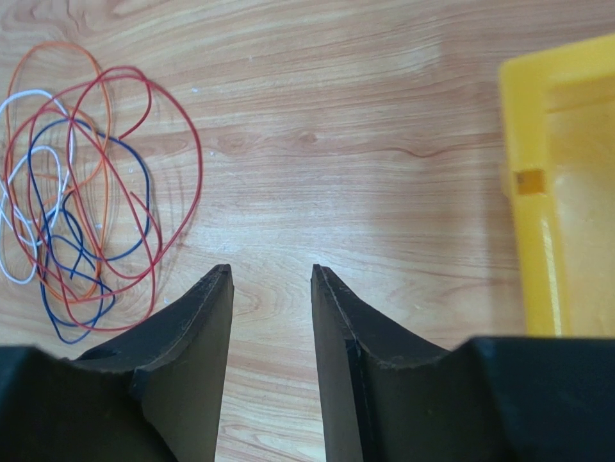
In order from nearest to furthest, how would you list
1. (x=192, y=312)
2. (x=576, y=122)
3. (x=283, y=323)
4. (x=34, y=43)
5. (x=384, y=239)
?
(x=192, y=312) → (x=576, y=122) → (x=384, y=239) → (x=283, y=323) → (x=34, y=43)

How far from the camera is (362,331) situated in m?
0.09

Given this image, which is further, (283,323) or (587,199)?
(283,323)

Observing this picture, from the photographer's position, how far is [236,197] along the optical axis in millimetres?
247

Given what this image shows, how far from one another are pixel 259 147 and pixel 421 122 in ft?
0.29

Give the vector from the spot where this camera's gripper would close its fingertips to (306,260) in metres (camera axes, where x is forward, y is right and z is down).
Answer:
(0.086, 0.013, 0.000)

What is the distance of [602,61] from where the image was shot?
11.1 cm

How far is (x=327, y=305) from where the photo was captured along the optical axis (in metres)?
0.11

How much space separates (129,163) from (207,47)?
0.10 metres

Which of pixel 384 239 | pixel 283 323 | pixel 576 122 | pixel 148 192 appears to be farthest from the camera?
pixel 148 192

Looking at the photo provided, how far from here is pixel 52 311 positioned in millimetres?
328

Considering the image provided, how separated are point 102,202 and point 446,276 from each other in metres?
0.24

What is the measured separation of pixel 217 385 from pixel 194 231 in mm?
161

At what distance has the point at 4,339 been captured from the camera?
36.0cm

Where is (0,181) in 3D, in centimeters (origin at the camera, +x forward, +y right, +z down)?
(33.1, -26.4, -4.2)

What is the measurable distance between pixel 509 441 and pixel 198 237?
0.24 m

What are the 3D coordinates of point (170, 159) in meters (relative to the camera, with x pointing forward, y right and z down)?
(0.262, -0.089, -0.046)

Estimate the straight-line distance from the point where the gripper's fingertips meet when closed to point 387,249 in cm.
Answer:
8.8

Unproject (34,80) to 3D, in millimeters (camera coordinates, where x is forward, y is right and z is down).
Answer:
(301, -212, -117)

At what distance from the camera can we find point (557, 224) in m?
0.12

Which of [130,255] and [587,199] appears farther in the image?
[130,255]

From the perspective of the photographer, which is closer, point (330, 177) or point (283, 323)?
point (330, 177)

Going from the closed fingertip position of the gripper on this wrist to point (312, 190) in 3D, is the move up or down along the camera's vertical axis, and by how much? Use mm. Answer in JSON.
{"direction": "up", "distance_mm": 39}

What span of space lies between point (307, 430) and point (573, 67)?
8.79 inches

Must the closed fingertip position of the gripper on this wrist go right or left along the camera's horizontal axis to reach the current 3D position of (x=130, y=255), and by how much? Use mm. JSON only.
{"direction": "left", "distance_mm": 113}

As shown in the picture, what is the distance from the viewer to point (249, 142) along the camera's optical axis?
0.783ft

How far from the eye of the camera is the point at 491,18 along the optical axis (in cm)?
18.7
